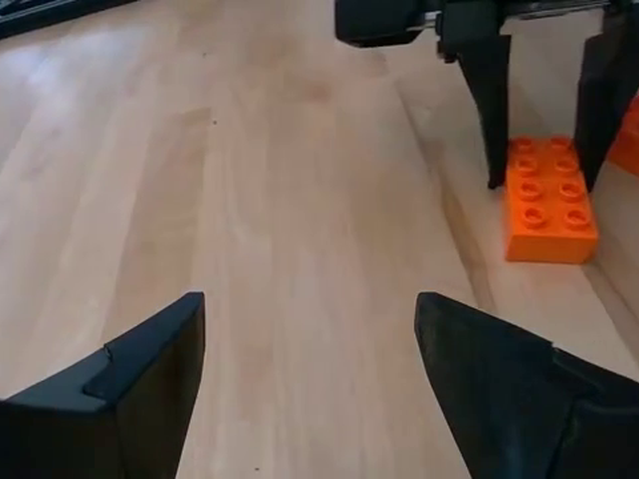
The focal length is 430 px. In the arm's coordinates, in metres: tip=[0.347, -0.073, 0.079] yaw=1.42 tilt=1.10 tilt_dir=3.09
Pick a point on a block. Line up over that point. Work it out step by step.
Block: pixel (551, 200)
Where the gripper would land: (338, 434)
Error right in the picture ≈ 0.108 m
Error up in the picture ≈ 0.085 m
Picture right, in the arm's axes = (cos(yaw), sin(yaw)) = (cos(1.42), sin(1.42)) = (0.150, 0.989)
Picture up, in the arm's axes = (-sin(yaw), cos(yaw)) = (-0.989, 0.150)
Move = error right · picture right + error up · picture up = 0.108 · (0.150, 0.989) + 0.085 · (-0.989, 0.150) = (-0.068, 0.120) m
Target = tip + move = (0.347, -0.073) + (-0.068, 0.120) = (0.279, 0.047) m
Length of the move = √((-0.068)² + 0.120²) = 0.138 m
Lined up before the move (within 0.02 m)? 0.138 ≥ 0.02, so no
